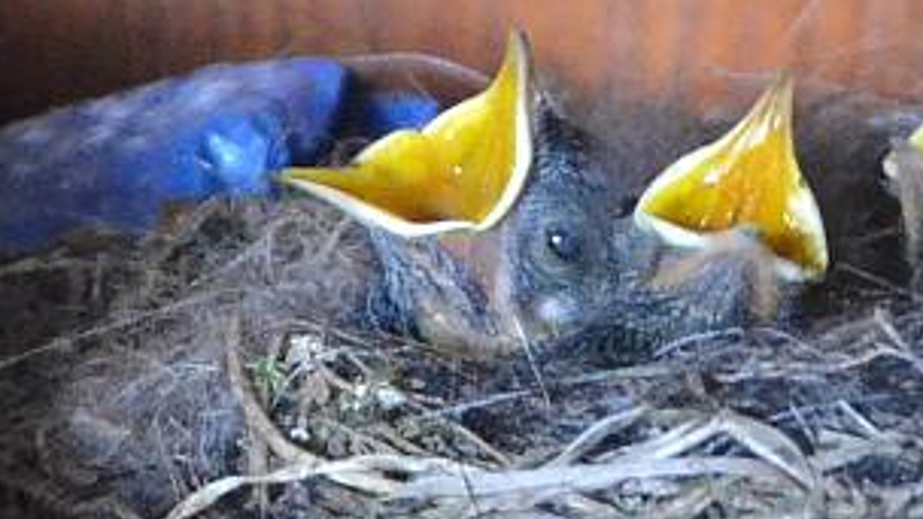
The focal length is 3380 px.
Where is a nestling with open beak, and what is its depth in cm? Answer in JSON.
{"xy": [484, 220], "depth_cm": 25.4}
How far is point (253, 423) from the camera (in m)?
0.248
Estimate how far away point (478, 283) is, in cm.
25.9
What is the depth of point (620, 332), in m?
0.259
